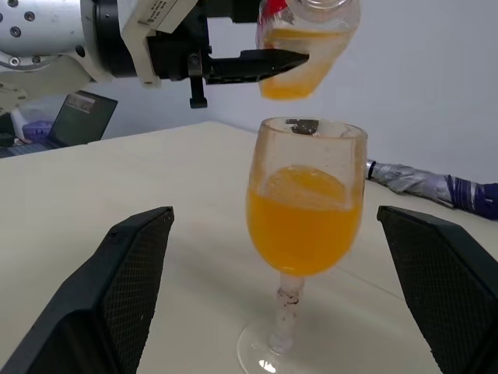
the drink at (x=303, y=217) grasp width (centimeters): 7.2
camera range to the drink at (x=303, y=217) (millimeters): 178
